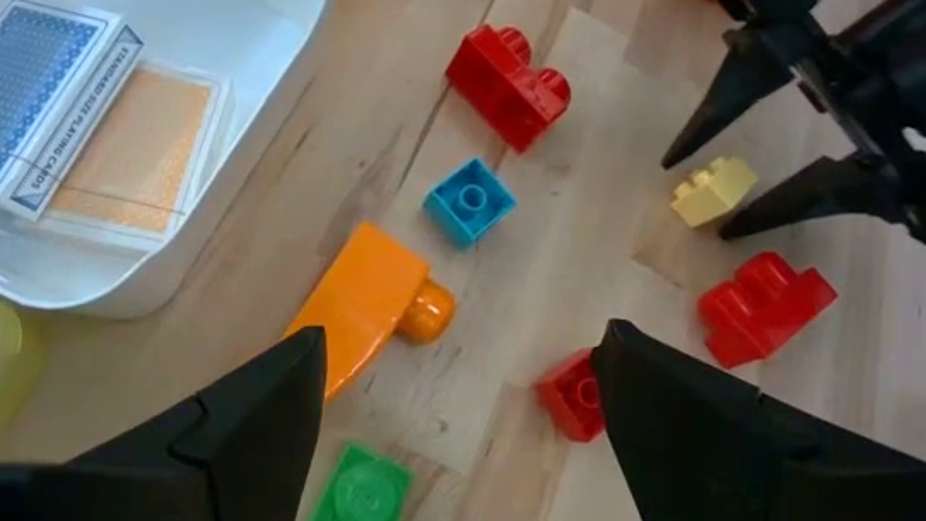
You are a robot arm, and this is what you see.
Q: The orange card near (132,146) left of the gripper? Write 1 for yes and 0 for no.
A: 1
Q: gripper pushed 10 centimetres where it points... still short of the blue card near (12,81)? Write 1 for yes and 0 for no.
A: 1
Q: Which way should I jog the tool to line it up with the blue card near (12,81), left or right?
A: left
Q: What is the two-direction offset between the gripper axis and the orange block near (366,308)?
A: left 3.0 centimetres, down 4.8 centimetres
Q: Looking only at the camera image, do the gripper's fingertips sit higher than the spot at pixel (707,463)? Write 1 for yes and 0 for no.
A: 1
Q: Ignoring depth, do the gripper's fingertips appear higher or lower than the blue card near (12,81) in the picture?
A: lower
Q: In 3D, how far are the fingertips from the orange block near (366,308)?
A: 12.9 centimetres
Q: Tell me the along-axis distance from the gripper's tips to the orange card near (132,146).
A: 14.5 centimetres
